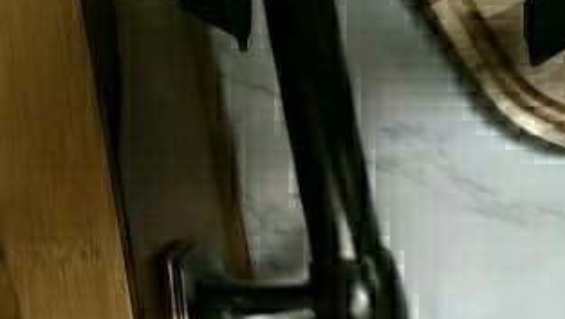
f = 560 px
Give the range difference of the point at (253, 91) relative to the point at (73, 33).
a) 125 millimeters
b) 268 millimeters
a
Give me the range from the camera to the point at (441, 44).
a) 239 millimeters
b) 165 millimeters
a
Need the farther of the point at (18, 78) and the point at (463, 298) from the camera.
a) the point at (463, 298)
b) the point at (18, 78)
a
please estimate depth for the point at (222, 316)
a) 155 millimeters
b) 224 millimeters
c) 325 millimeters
a
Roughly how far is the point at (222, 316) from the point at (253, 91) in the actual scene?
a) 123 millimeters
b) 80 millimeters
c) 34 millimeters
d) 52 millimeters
a
